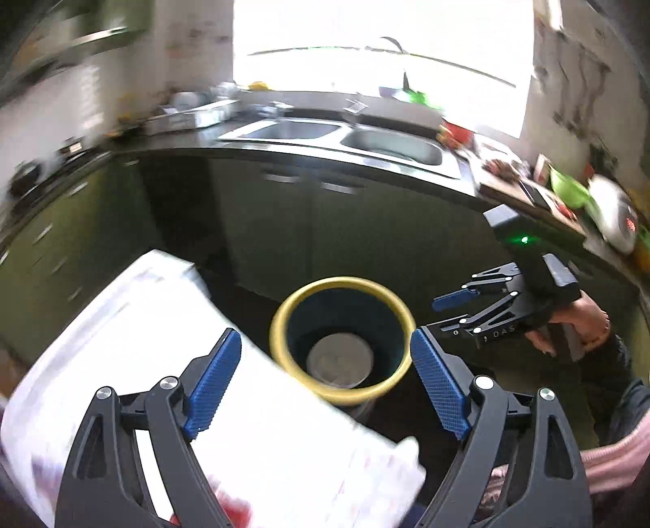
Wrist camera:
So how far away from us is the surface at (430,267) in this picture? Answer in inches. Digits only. 27.4
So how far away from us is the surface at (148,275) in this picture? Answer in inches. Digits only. 15.1
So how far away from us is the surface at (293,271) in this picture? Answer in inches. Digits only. 38.2
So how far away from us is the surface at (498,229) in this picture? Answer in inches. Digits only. 6.1
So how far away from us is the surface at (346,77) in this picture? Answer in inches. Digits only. 36.2
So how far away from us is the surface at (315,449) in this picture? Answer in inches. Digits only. 8.8
